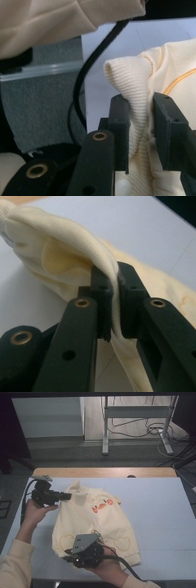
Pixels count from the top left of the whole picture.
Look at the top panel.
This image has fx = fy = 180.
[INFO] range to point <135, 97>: 94 mm
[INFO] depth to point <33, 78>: 1182 mm
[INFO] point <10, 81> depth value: 1181 mm
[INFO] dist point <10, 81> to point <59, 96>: 341 mm
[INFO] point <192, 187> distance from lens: 62 mm
